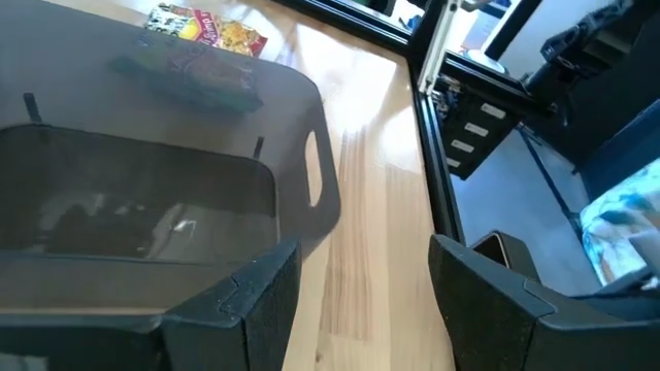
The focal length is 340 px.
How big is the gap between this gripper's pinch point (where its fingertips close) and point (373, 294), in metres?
0.133

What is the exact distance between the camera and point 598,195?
230.2 cm

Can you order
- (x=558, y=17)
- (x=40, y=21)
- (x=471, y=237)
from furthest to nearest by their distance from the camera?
1. (x=558, y=17)
2. (x=471, y=237)
3. (x=40, y=21)

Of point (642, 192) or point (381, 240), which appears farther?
point (642, 192)

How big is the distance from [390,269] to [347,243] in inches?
1.48

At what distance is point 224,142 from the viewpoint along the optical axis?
0.251 m

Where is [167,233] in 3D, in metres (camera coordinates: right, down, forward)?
(-0.103, 0.028, 0.207)

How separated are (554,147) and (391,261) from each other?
3.148m

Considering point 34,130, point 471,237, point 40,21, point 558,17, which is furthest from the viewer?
point 558,17

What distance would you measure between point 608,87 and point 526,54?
1.994 ft

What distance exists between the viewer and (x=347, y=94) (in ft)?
1.316

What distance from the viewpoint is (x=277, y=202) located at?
0.248 metres

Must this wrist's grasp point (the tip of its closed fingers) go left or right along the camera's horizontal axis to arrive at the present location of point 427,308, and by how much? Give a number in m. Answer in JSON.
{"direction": "right", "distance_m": 0.058}

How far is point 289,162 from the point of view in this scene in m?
0.255

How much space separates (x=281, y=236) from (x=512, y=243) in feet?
0.523

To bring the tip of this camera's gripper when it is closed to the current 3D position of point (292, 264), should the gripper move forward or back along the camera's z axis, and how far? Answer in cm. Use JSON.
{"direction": "back", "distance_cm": 2.0}

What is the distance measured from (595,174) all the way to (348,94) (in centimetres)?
280.5

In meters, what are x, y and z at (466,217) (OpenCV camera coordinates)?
(0.700, 0.153, 1.745)

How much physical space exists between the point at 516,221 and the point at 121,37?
2096 mm

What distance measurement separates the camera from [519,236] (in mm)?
1813

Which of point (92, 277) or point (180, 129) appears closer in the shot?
point (92, 277)

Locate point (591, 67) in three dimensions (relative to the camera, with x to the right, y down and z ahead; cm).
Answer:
(41.8, -19.6, 53.4)

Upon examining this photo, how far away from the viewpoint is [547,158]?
8.901 feet

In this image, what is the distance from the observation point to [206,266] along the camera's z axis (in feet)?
0.663

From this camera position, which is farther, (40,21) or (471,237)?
(471,237)

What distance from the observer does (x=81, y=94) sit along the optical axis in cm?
20.4

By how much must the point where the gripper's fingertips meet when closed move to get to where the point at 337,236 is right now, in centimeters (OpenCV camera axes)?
(-0.7, 1.7, 14.2)
